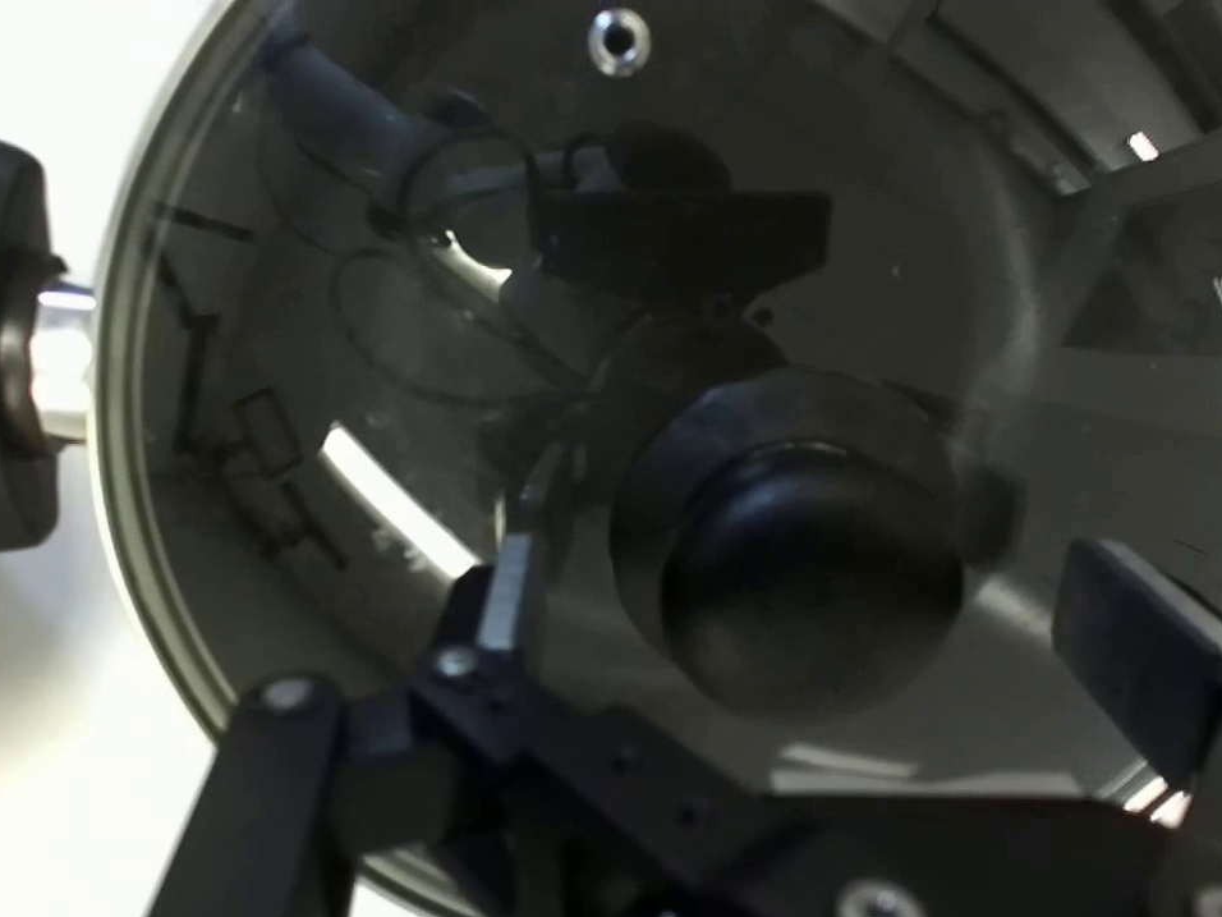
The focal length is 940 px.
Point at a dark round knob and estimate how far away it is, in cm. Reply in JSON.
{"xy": [811, 579], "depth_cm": 13.4}
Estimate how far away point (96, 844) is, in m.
0.327
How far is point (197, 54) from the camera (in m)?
0.144
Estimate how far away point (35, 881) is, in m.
0.333
